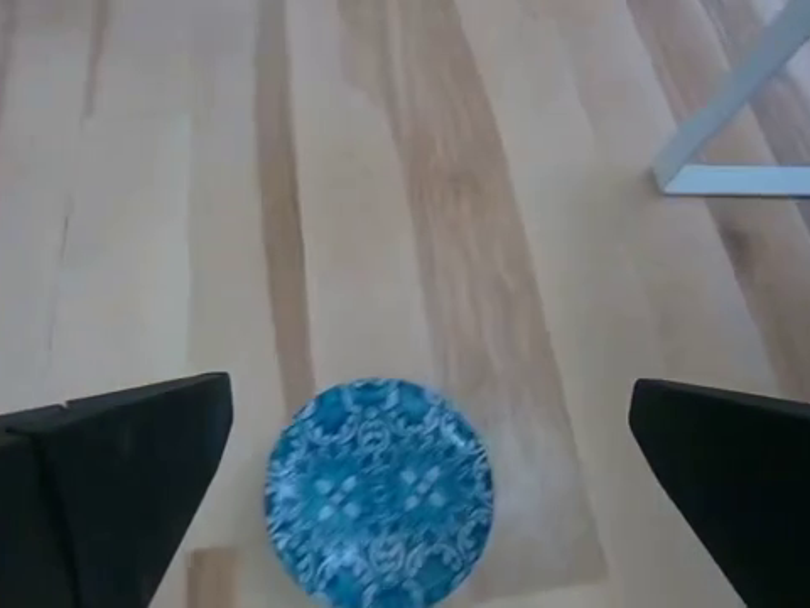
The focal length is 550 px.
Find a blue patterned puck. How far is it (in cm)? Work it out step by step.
Location: (378, 490)
Edge pixels: (267, 493), (491, 493)
Size in pixels = 491 - 267 = 224 px
Real size ~ 6.0 cm
Depth = focal length * real size / size in pixels = 550 * 6.0 / 224 = 14.7 cm
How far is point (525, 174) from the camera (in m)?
0.243
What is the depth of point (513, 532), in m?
0.184
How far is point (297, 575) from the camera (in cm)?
13.7
